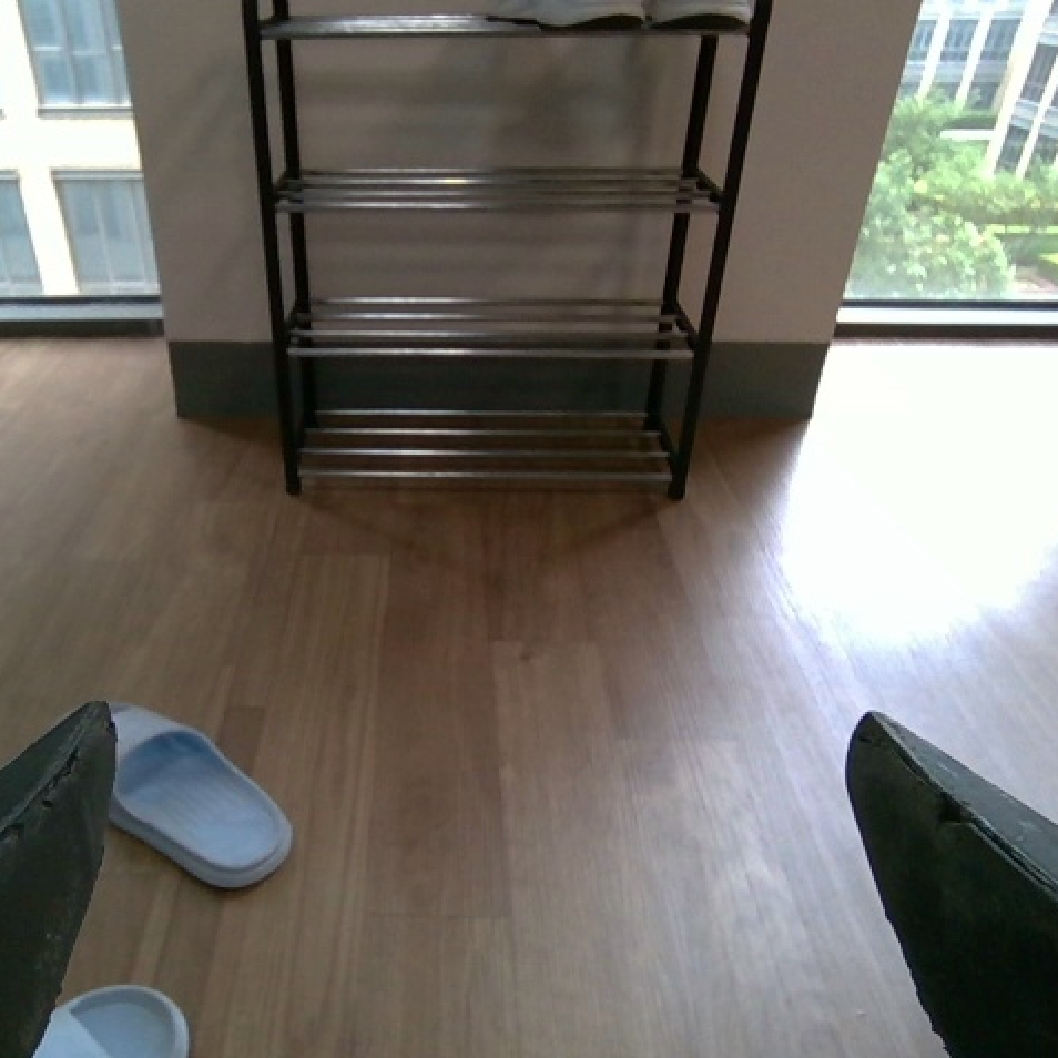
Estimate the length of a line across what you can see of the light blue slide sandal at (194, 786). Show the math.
True size ~ 8.9 cm
Edge pixels: (155, 848), (217, 751)
Size in the image = sqrt((217 - 155)**2 + (848 - 751)**2) = 115 px
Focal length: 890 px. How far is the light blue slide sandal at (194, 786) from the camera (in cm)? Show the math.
Depth = focal length * true size / size in the image = 890 * 8.9 / 115 = 68.9 cm
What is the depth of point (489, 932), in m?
0.629
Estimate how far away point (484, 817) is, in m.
0.711
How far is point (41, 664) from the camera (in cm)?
86.0
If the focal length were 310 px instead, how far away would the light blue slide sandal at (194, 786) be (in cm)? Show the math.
Depth = focal length * true size / size in the image = 310 * 8.9 / 115 = 24.0 cm
